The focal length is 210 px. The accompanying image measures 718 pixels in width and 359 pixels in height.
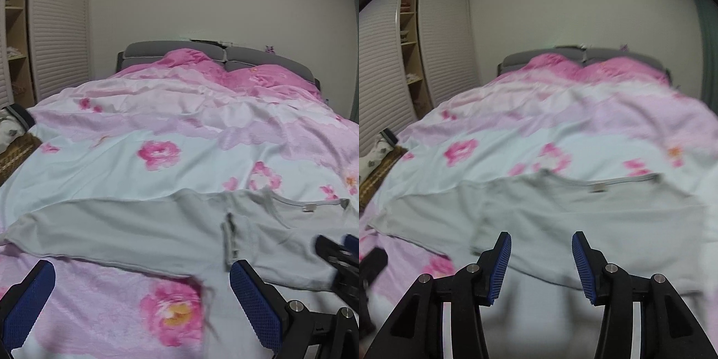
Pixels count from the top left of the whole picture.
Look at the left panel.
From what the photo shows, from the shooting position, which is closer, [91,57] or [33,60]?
[33,60]

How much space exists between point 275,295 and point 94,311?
6.67 inches

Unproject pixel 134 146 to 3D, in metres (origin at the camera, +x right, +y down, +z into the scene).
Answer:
(-0.069, -0.052, 0.326)

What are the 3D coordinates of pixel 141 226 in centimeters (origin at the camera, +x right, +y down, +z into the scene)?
(-4.4, 5.6, 24.5)

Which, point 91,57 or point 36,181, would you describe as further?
point 91,57

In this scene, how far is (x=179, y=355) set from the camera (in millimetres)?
141

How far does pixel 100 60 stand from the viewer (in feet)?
6.300

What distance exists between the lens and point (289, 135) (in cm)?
41.4

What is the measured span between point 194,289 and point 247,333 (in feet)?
0.252

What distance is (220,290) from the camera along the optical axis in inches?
7.42

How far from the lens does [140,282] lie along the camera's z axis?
0.199 metres

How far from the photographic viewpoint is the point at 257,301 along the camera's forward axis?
0.077 meters

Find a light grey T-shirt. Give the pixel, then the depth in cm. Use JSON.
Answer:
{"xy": [144, 232], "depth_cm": 24.0}

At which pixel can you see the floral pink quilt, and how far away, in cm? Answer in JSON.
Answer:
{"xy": [162, 123], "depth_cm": 46.7}

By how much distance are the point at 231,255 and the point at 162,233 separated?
0.084m

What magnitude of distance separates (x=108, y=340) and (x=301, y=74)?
2.156 m

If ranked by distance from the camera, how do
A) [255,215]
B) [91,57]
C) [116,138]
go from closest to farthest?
[255,215], [116,138], [91,57]

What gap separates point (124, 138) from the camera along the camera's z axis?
0.350 metres

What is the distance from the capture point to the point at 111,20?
168.2cm
